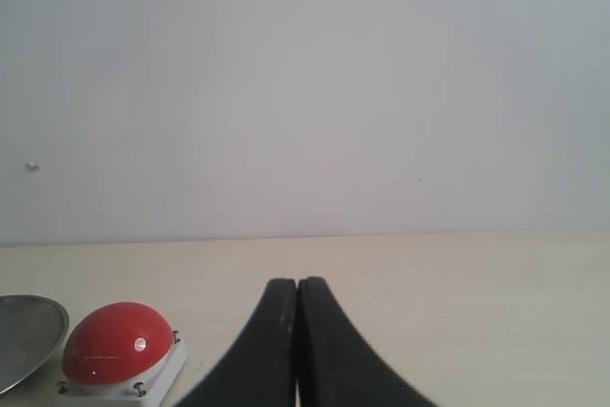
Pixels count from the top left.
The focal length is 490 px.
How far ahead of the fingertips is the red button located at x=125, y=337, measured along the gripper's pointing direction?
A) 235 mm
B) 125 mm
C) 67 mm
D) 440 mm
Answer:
A
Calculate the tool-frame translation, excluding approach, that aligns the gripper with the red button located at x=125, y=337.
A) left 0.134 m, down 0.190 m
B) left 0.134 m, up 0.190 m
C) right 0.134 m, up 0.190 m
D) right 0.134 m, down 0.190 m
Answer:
A
